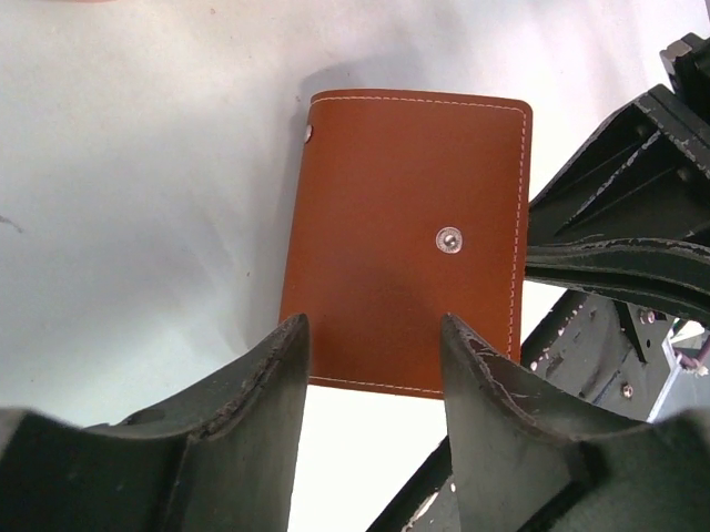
checking depth order, the spot at [543, 67] or the spot at [424, 396] nearer the camera?
spot at [424, 396]
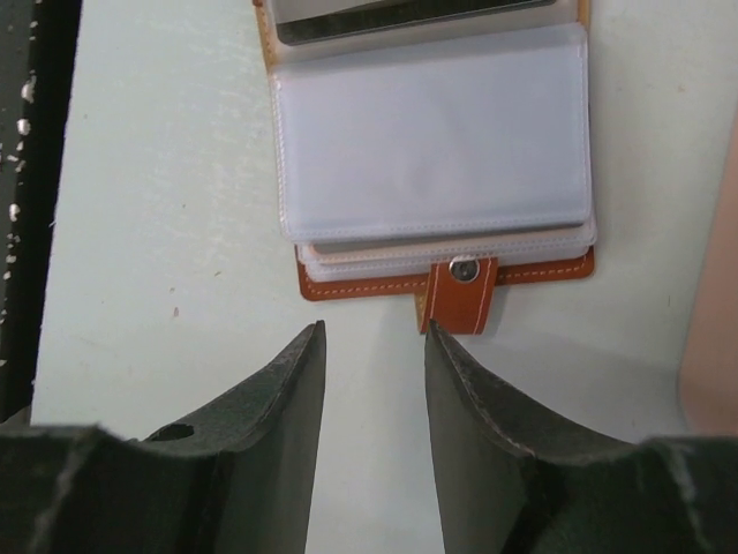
checking depth order, the spot at [487, 134] or the spot at [413, 373] nearer the camera?
spot at [487, 134]
